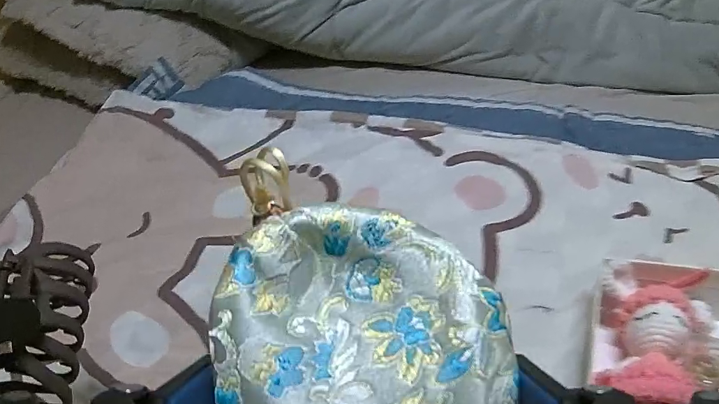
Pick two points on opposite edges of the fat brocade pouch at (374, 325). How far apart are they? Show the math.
True span ≈ 7.1 cm
Edges: (210, 325), (507, 325)
Span in pixels = 507 - 210 = 297 px
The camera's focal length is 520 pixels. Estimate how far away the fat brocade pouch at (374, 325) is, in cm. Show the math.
Distance = focal length * true span / span in pixels = 520 * 7.1 / 297 = 12.4 cm
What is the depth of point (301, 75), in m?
0.705
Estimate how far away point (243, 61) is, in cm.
74.0
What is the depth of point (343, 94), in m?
0.619
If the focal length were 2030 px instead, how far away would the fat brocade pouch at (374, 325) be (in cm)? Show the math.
Distance = focal length * true span / span in pixels = 2030 * 7.1 / 297 = 48.5 cm
